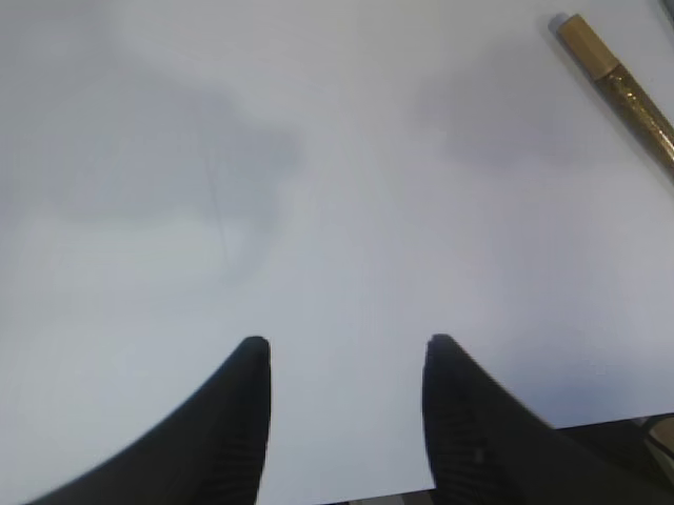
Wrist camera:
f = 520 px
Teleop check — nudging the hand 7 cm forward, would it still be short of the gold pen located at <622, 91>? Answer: yes
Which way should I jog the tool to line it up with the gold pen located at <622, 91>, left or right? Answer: right
